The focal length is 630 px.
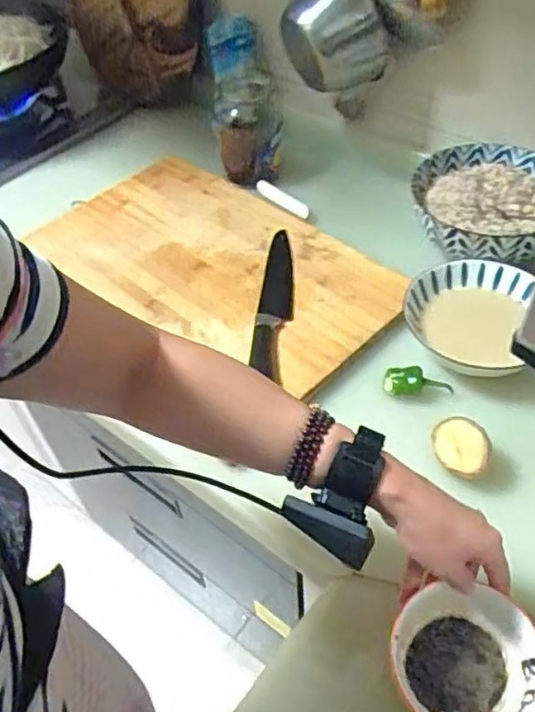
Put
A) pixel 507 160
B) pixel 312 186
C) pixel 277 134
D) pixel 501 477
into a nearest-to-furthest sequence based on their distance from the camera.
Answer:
pixel 501 477, pixel 507 160, pixel 277 134, pixel 312 186

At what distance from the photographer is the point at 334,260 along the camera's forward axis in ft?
2.734

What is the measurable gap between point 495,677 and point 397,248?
2.221ft

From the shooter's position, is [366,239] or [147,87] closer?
[366,239]

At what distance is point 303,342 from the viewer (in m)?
0.750

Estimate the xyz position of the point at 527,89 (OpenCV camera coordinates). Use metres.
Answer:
(0.386, -0.396, 0.944)

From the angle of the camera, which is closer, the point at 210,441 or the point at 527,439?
the point at 210,441

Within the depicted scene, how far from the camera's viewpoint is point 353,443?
0.453 meters

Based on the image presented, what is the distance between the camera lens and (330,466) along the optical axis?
0.451 meters

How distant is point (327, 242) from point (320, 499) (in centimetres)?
47.5

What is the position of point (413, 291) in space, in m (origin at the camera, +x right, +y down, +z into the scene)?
(0.177, -0.078, 0.768)

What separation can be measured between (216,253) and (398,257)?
0.316m

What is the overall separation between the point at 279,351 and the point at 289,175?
0.461 m

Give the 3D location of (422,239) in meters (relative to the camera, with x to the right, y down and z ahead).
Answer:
(0.242, -0.181, 0.982)

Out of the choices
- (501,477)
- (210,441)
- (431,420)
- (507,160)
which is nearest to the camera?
(210,441)

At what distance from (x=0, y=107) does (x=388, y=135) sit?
2.198ft

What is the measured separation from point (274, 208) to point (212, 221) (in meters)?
0.094

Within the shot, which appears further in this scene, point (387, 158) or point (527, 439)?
point (387, 158)

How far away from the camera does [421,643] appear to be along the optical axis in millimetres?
506

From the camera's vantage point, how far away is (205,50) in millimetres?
1049

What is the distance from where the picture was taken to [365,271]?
32.11 inches

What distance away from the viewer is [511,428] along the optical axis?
2.204ft

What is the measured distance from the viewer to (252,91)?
975mm
